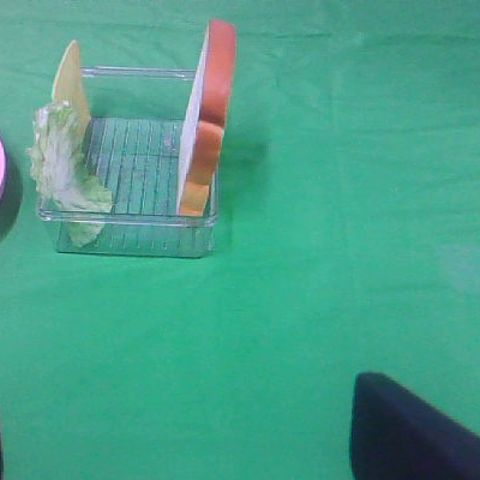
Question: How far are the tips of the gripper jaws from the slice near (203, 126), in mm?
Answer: 319

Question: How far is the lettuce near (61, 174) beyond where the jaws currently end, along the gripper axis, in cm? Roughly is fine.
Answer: 36

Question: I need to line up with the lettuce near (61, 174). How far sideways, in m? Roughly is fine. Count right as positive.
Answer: -0.07

